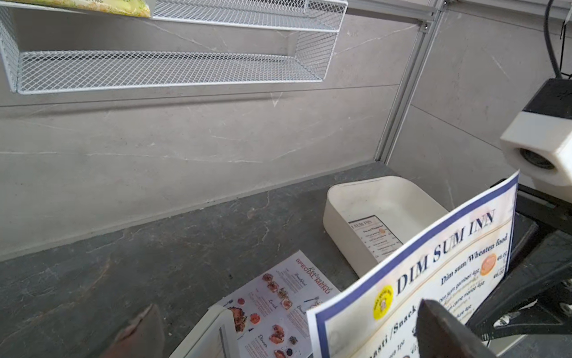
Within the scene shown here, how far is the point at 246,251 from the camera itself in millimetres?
569

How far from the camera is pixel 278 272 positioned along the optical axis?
1.786ft

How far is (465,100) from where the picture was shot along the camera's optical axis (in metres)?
0.767

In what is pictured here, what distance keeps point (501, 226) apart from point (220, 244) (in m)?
0.475

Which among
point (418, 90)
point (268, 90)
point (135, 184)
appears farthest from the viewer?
point (418, 90)

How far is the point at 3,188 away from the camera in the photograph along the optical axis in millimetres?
445

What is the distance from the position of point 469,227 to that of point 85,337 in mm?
470

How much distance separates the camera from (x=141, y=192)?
574 millimetres

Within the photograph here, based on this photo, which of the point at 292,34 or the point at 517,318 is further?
the point at 292,34

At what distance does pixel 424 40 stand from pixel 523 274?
2.552ft

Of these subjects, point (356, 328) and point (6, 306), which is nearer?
point (356, 328)

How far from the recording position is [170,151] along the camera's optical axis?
0.563 metres

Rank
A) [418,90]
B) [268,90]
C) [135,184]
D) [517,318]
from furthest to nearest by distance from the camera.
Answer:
1. [418,90]
2. [268,90]
3. [135,184]
4. [517,318]

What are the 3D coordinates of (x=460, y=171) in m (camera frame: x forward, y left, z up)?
(0.814, -0.476, 0.023)

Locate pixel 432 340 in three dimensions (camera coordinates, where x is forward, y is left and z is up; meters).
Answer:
(0.090, -0.042, -0.043)

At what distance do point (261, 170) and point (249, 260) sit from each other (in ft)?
0.743

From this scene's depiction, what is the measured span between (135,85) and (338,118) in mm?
535

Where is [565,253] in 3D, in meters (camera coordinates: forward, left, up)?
(0.177, -0.162, -0.040)

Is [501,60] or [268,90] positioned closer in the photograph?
[268,90]

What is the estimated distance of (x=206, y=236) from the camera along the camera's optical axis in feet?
1.899

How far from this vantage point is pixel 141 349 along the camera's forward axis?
0.289 ft

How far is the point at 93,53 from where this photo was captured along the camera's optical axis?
40.1 centimetres

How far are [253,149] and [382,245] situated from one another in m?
0.339
